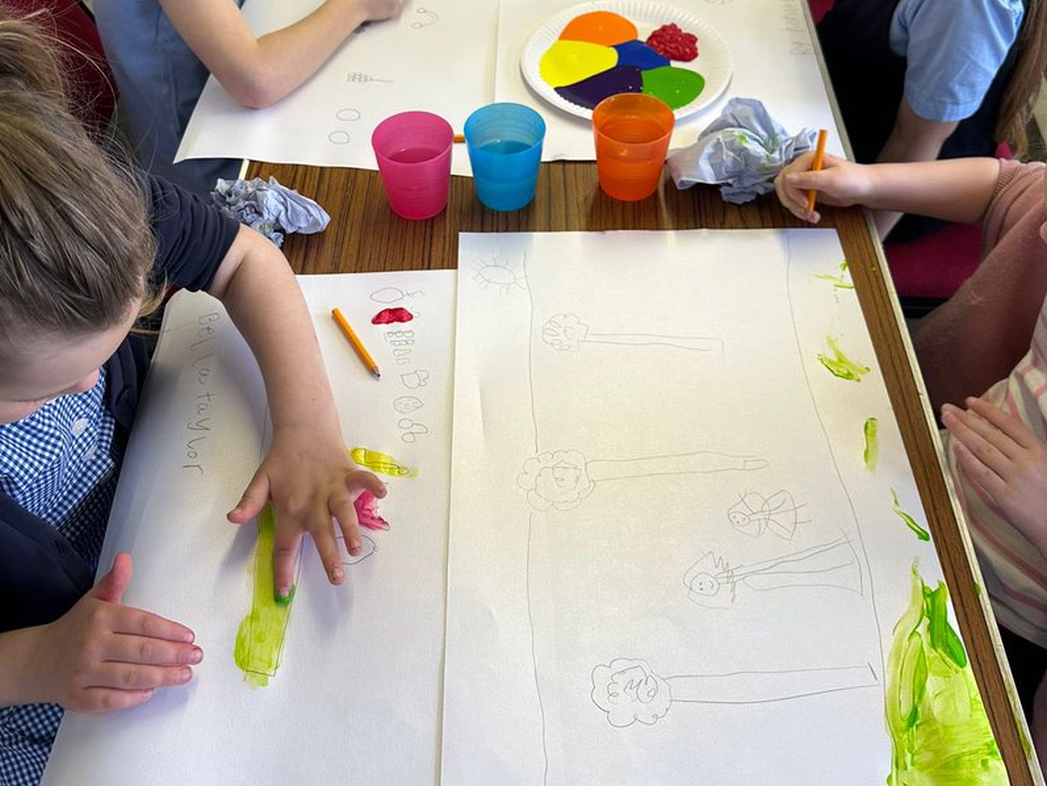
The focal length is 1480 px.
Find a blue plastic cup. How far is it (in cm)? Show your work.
Location: (505, 154)
Edge pixels: (505, 100), (505, 209)
Span in pixels = 209 - 100 = 109 px
Physical span ≈ 10.2 cm
Distance from the camera = focal length * physical span / span in pixels = 1480 * 10.2 / 109 = 138.5 cm
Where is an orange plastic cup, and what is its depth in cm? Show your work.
Location: (631, 145)
Edge pixels: (625, 199), (636, 96)
Span in pixels = sqrt((636 - 625)^2 + (199 - 96)^2) = 104 px
Physical span ≈ 9.6 cm
Distance from the camera = focal length * physical span / span in pixels = 1480 * 9.6 / 104 = 136.6 cm
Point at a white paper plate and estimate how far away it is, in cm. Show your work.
Location: (645, 26)
Edge pixels: (526, 49), (728, 51)
Span in pixels = sqrt((728 - 526)^2 + (51 - 49)^2) = 202 px
Physical span ≈ 21.6 cm
Distance from the camera = focal length * physical span / span in pixels = 1480 * 21.6 / 202 = 158.3 cm
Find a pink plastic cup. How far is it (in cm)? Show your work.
Location: (415, 162)
Edge pixels: (410, 112), (419, 220)
Span in pixels = sqrt((419 - 410)^2 + (220 - 112)^2) = 108 px
Physical span ≈ 10.2 cm
Distance from the camera = focal length * physical span / span in pixels = 1480 * 10.2 / 108 = 139.8 cm
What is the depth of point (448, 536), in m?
1.16
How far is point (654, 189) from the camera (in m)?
1.40
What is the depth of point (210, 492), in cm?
120.3
